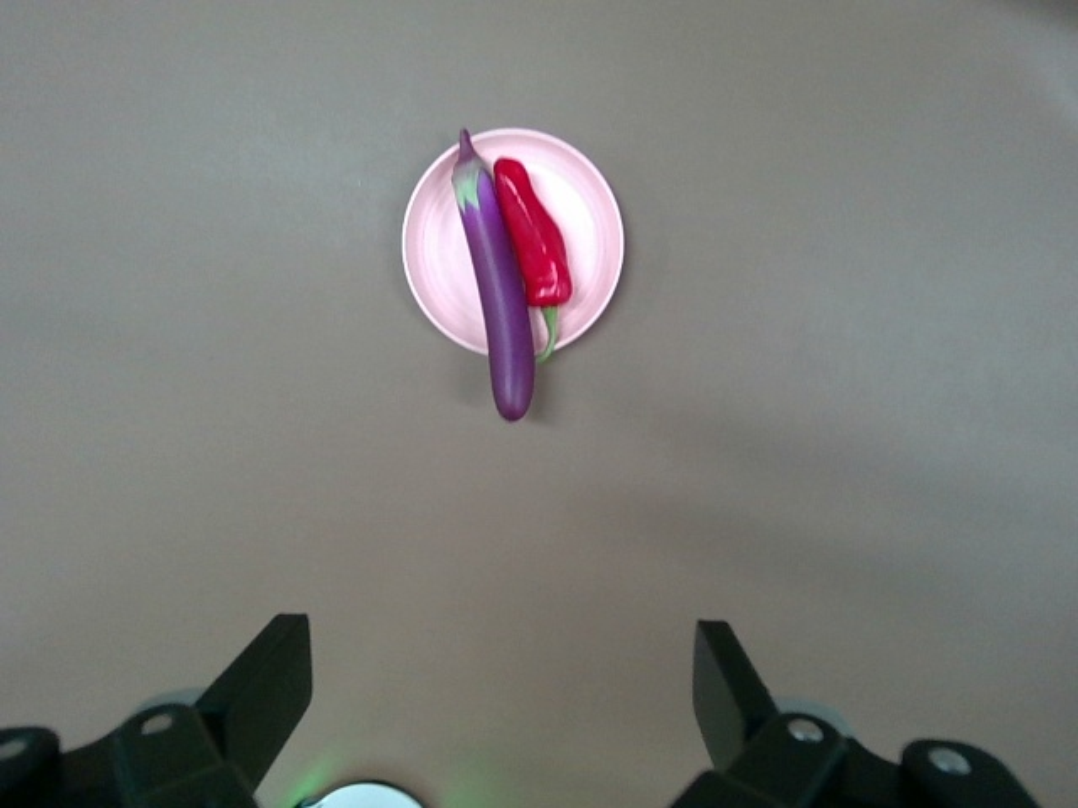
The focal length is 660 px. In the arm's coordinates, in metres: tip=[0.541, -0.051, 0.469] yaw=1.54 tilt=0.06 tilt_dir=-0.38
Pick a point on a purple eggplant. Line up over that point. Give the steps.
Purple eggplant: pixel (511, 352)
Spot straight below the gripper: (543, 405)
Gap right in the image ≈ -0.025 m
Gap up in the image ≈ 0.055 m
Image right, in the arm's axes = (cos(yaw), sin(yaw)) = (cos(1.54), sin(1.54)) = (0.031, 1.000)
Image up, in the arm's axes = (-sin(yaw), cos(yaw)) = (-1.000, 0.031)
Move = gap right * image right + gap up * image up = -0.025 * (0.031, 1.000) + 0.055 * (-1.000, 0.031) = (-0.056, -0.023) m
Target = tip + move = (0.541, -0.051) + (-0.056, -0.023) = (0.485, -0.074) m
Distance to move = sqrt((-0.056)^2 + (-0.023)^2) = 0.061 m
Lined up before the move (within 0.02 m)? 0.061 >= 0.02, so no
